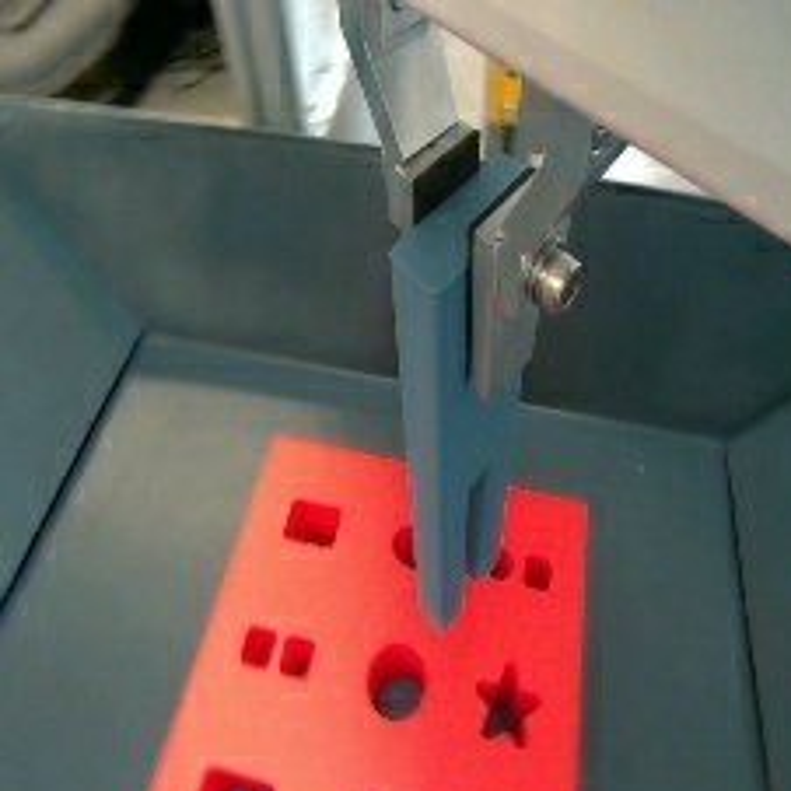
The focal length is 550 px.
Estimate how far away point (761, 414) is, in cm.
44.1
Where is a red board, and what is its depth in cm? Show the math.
Pixel: (323, 740)
Edges: (194, 666), (579, 678)
Size in pixels = sqrt((579 - 194)**2 + (678 - 666)**2) = 385 px
Physical size ~ 23.1 cm
Distance = focal length * physical size / size in pixels = 550 * 23.1 / 385 = 33.0 cm
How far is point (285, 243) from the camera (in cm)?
44.3
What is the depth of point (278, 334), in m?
0.491
